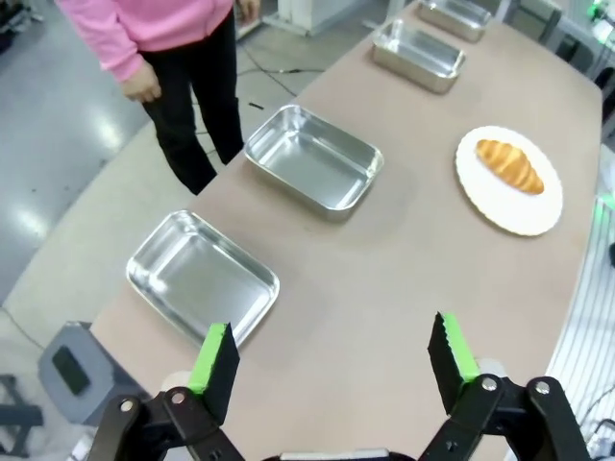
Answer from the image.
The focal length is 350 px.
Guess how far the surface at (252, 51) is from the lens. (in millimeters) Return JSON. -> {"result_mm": 1967}
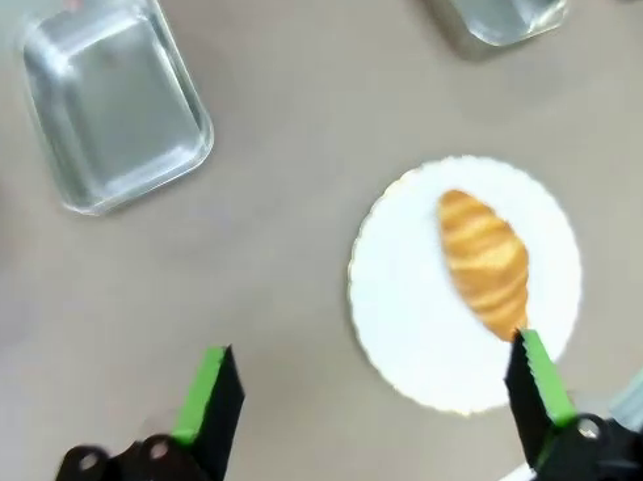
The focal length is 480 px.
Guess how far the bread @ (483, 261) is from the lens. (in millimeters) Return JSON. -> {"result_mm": 368}
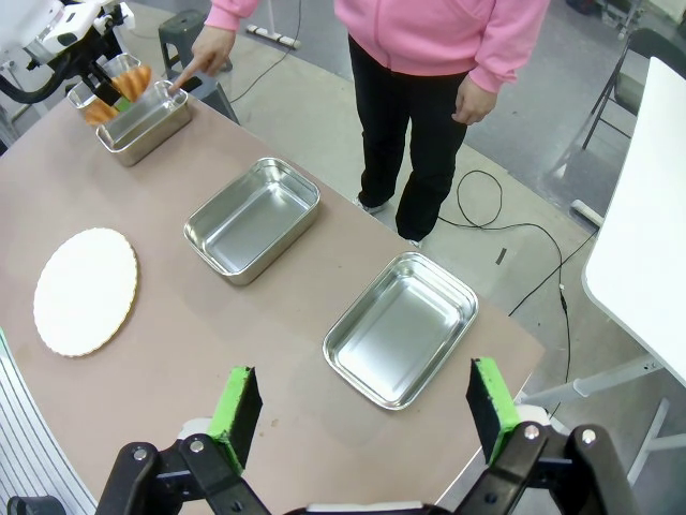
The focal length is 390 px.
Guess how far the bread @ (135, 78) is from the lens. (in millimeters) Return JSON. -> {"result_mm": 546}
